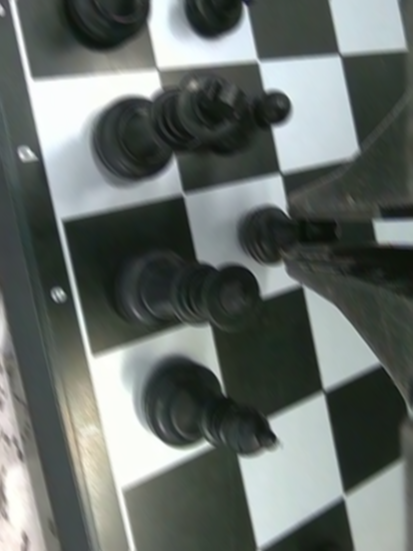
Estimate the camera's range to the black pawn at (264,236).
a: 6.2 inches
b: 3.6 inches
a
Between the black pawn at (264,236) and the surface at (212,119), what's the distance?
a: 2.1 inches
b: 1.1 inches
a
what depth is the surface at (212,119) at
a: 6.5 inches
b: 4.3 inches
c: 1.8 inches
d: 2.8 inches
b
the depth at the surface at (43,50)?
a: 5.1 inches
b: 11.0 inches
a
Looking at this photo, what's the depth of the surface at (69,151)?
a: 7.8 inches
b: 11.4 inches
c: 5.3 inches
c
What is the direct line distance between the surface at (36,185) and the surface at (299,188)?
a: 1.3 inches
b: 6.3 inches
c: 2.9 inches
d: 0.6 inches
c
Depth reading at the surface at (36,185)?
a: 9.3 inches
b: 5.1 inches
b
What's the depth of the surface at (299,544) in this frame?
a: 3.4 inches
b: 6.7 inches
b
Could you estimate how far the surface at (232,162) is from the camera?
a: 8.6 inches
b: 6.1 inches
b
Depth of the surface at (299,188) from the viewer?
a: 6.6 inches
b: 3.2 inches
a
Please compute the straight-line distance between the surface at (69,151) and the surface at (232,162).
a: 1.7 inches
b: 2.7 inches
a
